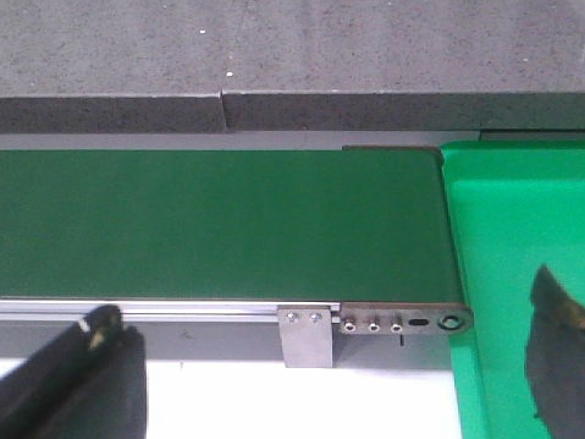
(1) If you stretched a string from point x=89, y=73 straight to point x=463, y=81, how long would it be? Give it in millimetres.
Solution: 324 mm
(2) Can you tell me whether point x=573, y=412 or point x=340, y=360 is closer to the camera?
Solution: point x=573, y=412
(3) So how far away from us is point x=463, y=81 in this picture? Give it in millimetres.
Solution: 494 mm
